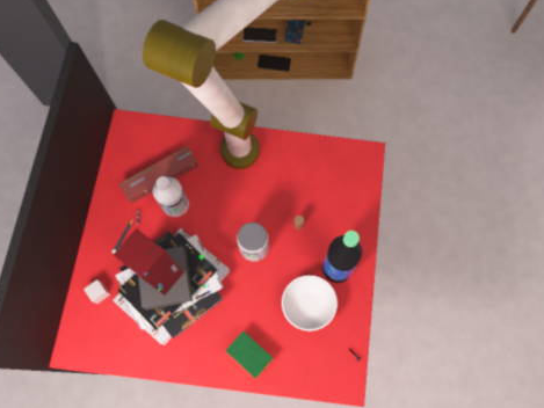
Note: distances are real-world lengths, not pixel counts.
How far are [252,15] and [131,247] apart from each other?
48.3 cm

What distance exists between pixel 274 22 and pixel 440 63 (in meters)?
0.848

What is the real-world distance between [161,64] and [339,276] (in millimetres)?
664

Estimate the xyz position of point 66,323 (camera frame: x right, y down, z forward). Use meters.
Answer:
(-0.502, 0.294, 1.335)

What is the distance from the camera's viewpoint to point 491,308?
2.234 metres

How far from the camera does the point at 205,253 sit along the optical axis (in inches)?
52.52

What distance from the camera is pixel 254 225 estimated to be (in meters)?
1.286

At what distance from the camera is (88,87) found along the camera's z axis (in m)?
1.340

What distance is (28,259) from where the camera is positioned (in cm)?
114.5

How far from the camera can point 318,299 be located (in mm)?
1337

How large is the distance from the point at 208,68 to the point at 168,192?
0.478m

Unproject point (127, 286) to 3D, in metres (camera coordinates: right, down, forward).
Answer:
(-0.341, 0.196, 1.281)

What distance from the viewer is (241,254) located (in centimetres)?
137.4

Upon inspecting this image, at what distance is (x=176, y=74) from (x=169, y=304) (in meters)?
0.596

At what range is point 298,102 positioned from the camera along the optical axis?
256.7cm

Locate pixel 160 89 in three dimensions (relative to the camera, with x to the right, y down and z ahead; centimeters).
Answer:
(-52.8, -54.2, 260.1)

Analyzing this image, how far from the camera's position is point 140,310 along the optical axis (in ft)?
4.144
